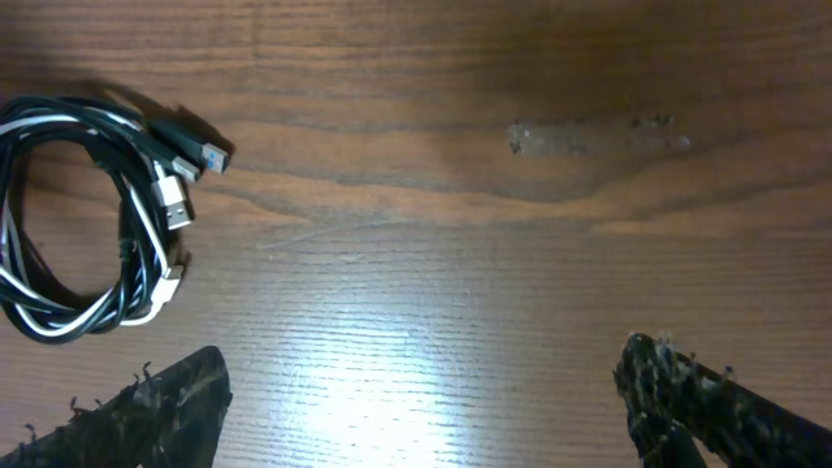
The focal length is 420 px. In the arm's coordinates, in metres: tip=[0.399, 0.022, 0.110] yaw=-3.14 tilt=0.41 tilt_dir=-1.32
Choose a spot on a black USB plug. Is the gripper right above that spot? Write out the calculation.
Black USB plug: at (200, 151)
Going straight down, the gripper lands at: (437, 294)
Offset right in the image ≈ -0.120 m
Offset up in the image ≈ 0.071 m
Image right, in the arm's axes = (cos(yaw), sin(yaw)) = (cos(-3.14), sin(-3.14)) = (-1.000, -0.002)
Image up, in the arm's axes = (-sin(yaw), cos(yaw)) = (0.002, -1.000)
Move = offset right * image right + offset up * image up = -0.120 * (-1.000, -0.002) + 0.071 * (0.002, -1.000) = (0.120, -0.071) m
Goal = tip + move = (0.399, 0.022) + (0.120, -0.071) = (0.519, -0.049) m
Distance to move = sqrt(0.120^2 + (-0.071)^2) = 0.139 m
Lined up (within 0.02 m)? 0.139 >= 0.02, so no
